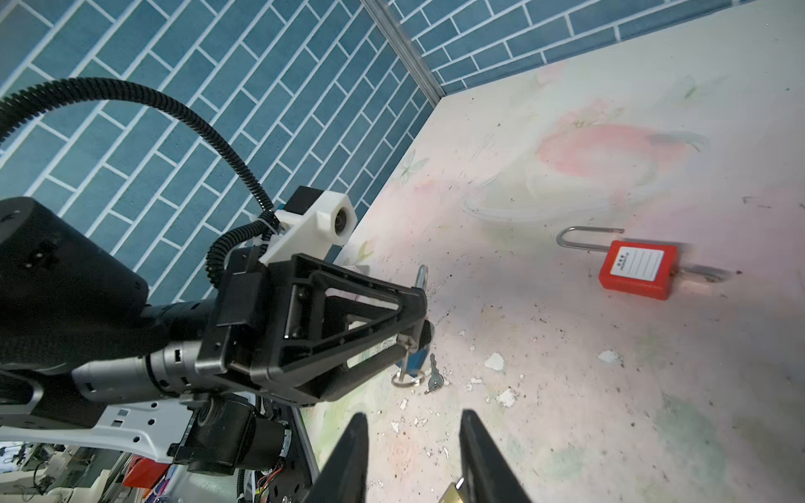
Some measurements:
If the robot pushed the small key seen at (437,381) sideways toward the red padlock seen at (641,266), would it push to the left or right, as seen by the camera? right
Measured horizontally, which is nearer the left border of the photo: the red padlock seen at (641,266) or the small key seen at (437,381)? the small key
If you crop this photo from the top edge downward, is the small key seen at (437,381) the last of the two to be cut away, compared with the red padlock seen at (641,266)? yes
